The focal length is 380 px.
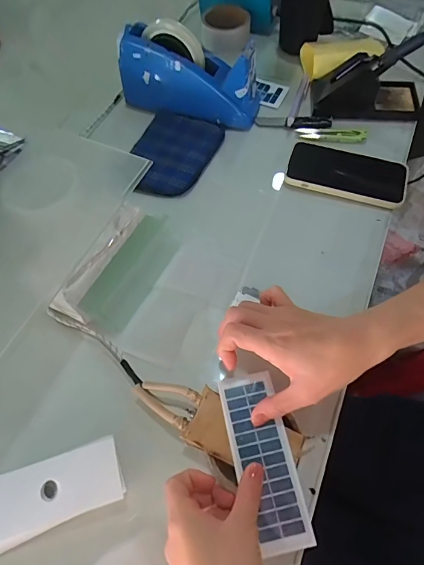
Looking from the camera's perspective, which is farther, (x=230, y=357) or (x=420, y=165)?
(x=420, y=165)

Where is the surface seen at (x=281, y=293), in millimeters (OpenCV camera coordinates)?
(70, 11, 382)

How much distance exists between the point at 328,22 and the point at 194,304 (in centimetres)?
56.1

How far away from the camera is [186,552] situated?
0.268 m

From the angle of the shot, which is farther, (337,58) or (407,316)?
(337,58)

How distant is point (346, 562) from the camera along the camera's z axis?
40.5 centimetres

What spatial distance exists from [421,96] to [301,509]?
69.4cm

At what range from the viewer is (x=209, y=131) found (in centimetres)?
57.8

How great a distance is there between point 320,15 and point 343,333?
0.594m

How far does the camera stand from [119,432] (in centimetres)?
39.4

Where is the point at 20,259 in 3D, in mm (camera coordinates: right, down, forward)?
(-207, -24, 411)

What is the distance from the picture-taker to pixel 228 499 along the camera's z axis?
332 mm

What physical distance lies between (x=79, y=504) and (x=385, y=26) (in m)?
0.835

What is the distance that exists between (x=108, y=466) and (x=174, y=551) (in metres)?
0.100

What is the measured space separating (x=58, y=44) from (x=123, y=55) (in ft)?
2.670

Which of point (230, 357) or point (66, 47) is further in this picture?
point (66, 47)

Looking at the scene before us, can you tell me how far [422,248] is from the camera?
0.917 m

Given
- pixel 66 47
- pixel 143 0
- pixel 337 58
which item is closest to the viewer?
pixel 337 58

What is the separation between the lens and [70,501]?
0.337 metres

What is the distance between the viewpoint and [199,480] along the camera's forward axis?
332 millimetres

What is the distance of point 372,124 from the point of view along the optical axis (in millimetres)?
590

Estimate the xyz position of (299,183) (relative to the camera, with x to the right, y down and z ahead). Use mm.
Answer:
(121, -137, 525)

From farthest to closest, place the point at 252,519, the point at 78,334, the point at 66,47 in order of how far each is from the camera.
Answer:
the point at 66,47 > the point at 78,334 > the point at 252,519
